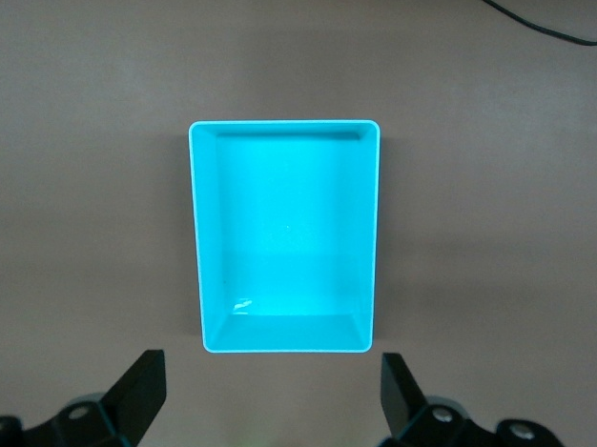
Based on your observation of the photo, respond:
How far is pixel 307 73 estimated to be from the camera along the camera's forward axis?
0.527 metres

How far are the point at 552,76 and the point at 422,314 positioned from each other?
1.308 feet

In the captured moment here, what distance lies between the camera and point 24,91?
0.540m

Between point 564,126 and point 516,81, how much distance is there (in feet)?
0.323

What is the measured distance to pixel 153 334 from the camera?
0.611 metres

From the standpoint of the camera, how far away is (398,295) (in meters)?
0.586

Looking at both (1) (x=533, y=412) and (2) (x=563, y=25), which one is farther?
(1) (x=533, y=412)

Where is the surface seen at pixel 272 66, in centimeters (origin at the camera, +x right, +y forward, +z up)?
(-3.7, 52.6, 22.4)

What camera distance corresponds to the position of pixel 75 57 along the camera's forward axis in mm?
529

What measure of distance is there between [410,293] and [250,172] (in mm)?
313

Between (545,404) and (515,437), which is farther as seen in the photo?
(545,404)

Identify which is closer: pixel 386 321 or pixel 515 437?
pixel 515 437

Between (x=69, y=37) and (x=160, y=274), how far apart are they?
1.206 feet

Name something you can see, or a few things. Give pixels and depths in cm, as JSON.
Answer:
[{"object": "turquoise bin", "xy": [284, 234], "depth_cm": 57.0}]

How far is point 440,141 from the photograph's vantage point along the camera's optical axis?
54.0cm

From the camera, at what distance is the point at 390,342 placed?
0.602m

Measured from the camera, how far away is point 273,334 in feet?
1.787

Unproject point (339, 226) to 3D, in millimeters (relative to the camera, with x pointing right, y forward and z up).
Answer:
(62, 565, -4)
